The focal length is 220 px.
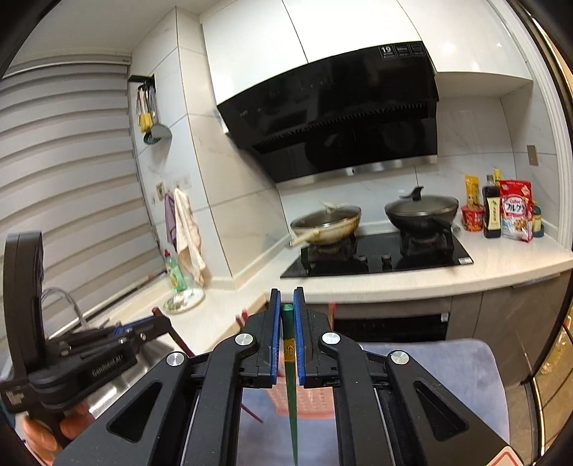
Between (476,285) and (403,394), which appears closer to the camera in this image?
(403,394)

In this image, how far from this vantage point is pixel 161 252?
1.073 m

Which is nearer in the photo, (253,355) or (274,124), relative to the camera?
(253,355)

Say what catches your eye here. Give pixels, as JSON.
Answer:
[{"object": "green chopstick", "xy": [291, 376]}]

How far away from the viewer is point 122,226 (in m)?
0.876

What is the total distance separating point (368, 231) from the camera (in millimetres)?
1153

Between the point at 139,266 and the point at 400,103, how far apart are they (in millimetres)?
1378

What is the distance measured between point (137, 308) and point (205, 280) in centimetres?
39.7

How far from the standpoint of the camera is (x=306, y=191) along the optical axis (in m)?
1.260

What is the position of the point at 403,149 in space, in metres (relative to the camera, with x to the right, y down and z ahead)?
(0.542, -0.428, 0.878)

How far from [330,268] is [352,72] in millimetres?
766

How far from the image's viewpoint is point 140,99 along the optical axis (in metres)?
0.699

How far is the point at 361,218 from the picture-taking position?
117.9 cm

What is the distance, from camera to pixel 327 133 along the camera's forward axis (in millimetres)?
927

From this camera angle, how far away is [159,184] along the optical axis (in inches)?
35.92

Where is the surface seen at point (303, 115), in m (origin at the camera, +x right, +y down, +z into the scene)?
(0.064, -0.502, 0.791)

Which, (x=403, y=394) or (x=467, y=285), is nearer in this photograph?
(x=403, y=394)

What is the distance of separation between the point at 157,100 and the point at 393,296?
50.38 inches
